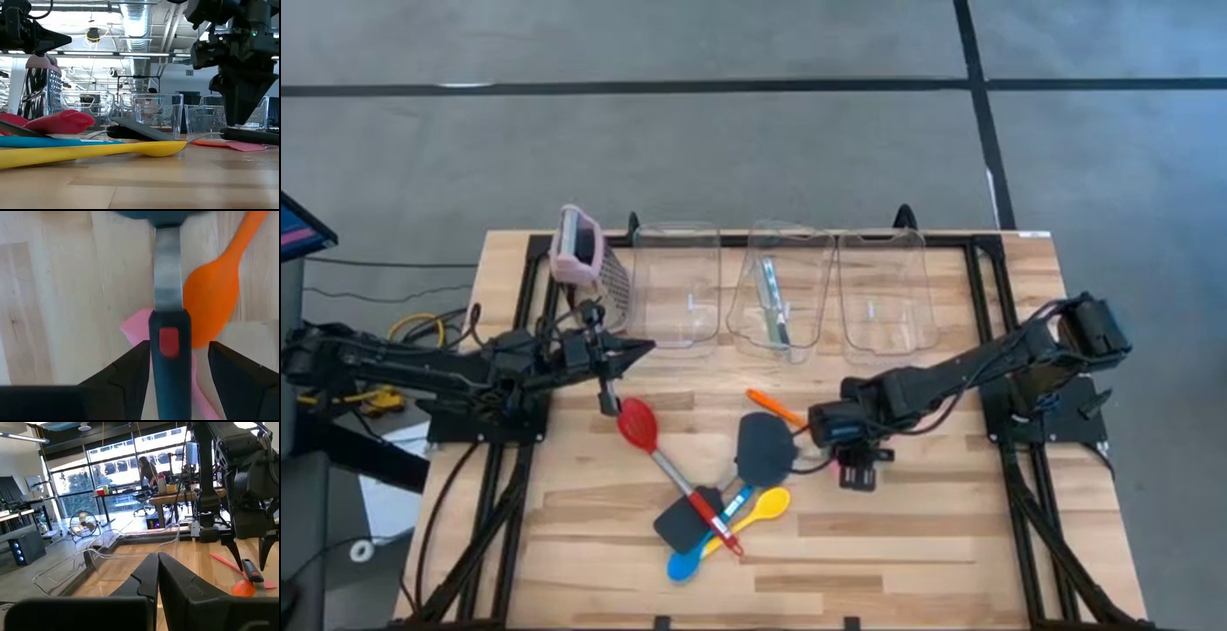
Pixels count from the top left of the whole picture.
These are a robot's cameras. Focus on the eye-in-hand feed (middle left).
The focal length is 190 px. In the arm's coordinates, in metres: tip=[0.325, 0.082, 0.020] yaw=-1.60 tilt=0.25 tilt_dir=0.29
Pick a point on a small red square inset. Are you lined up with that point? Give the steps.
Small red square inset: at (169, 341)
Going straight down, the gripper lands at: (180, 346)
Offset right in the image ≈ -0.006 m
Offset up in the image ≈ 0.003 m
Image right, in the arm's axes = (cos(yaw), sin(yaw)) = (cos(-1.60), sin(-1.60)) = (-0.029, -1.000)
Image up, in the arm's axes = (-sin(yaw), cos(yaw)) = (1.000, -0.029)
Move = offset right * image right + offset up * image up = -0.006 * (-0.029, -1.000) + 0.003 * (1.000, -0.029) = (0.003, 0.006) m
New position = tip + move = (0.325, 0.082) + (0.003, 0.006) = (0.328, 0.088) m
Length of the move = sqrt(0.003^2 + 0.006^2) = 0.007 m
Lined up (within 0.02 m)? 0.007 < 0.02, so yes
